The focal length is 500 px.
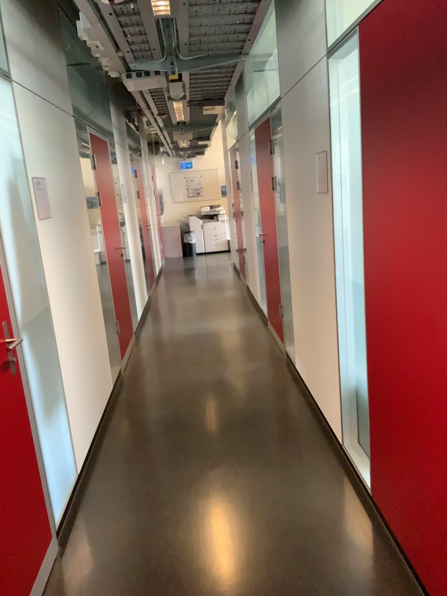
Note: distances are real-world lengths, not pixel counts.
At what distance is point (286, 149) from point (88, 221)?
157cm

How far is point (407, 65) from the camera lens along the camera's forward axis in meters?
1.52

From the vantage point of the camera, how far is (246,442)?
3.10 m

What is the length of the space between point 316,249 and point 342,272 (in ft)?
1.76

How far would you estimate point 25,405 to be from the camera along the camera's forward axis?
210cm

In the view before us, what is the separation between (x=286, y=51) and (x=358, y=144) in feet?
3.59

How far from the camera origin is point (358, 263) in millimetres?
2303

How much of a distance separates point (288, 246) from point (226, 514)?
76.5 inches

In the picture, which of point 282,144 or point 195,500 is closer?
point 195,500

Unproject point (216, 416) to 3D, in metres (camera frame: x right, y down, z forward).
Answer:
(-0.04, 0.88, 3.48)

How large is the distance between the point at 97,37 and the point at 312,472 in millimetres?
2472

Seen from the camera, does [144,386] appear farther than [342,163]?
Yes

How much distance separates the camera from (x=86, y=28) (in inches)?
91.3

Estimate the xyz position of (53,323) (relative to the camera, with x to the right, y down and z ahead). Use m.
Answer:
(-0.86, 0.16, 2.54)

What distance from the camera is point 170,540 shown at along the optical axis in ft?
7.56

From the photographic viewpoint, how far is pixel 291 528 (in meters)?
2.31

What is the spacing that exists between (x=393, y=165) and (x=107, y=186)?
371 cm

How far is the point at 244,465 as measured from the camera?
9.34 ft

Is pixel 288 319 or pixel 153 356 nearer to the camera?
pixel 288 319

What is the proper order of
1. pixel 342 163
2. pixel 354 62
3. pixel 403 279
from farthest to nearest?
1. pixel 342 163
2. pixel 354 62
3. pixel 403 279

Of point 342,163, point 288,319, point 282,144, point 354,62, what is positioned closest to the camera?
point 354,62

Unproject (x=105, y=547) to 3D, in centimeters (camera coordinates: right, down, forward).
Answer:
(-54, 118, 230)

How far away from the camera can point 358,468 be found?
8.15 feet
